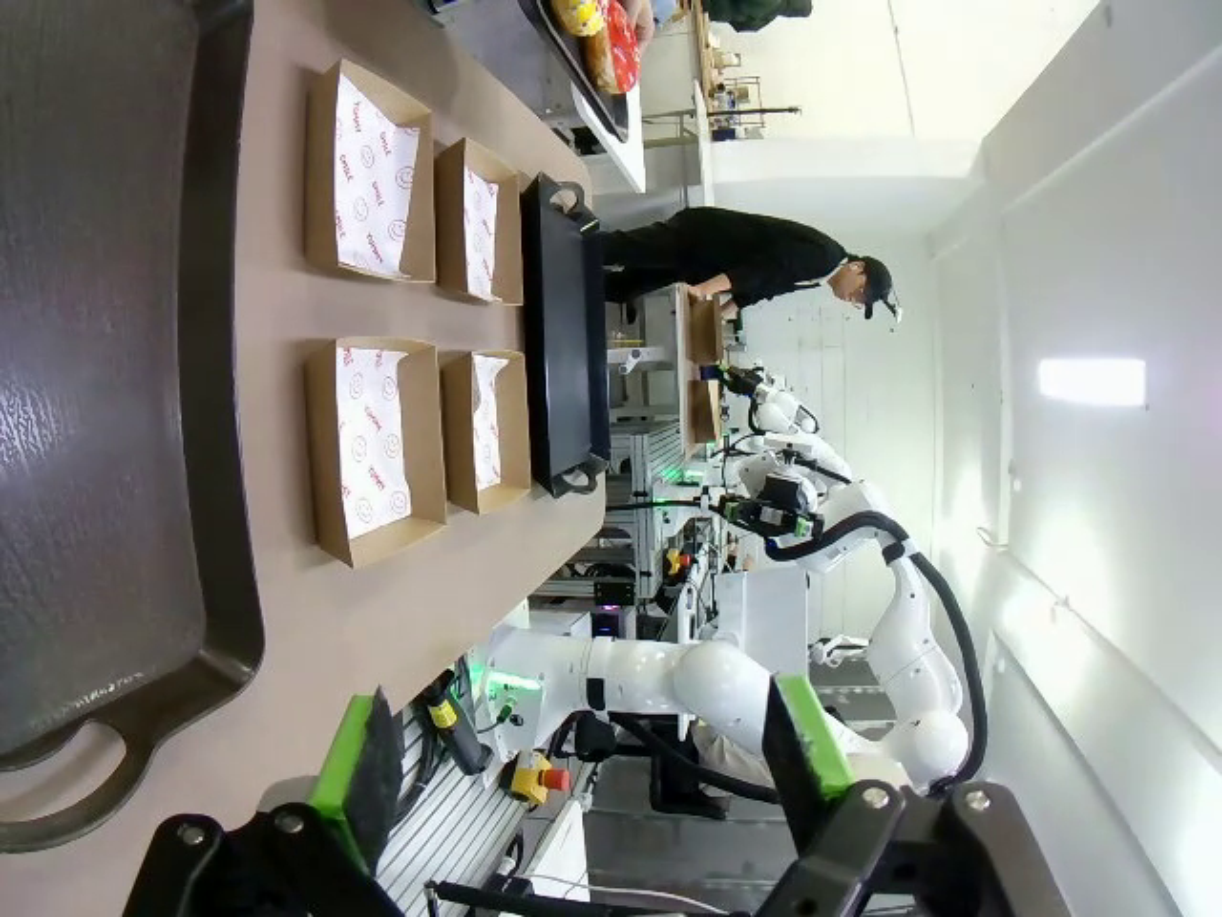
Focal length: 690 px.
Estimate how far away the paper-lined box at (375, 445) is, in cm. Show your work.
Real size ≈ 15.4 cm
Edge pixels: (370, 339), (382, 556)
Size in the image = √((382 - 370)² + (556 - 339)²) = 217 px
Depth = focal length · real size / size in the image = 690 · 15.4 / 217 = 49.0 cm
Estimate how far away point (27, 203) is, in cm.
20.2
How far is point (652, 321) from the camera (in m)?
2.655
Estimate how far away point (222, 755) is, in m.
0.321
